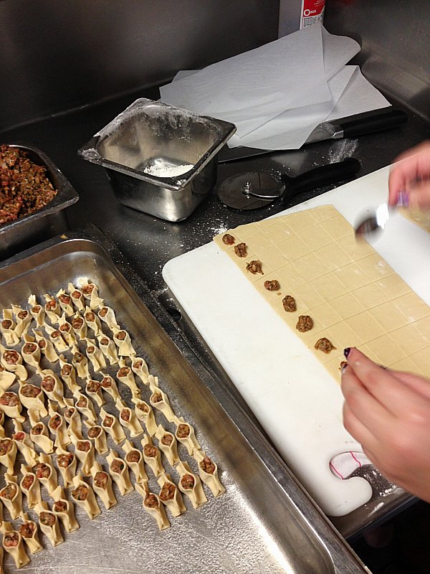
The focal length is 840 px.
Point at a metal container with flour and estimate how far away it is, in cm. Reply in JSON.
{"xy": [160, 157], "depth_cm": 123.2}
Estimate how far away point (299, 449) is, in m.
0.94
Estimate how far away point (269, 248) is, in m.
1.10
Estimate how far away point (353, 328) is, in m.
1.01
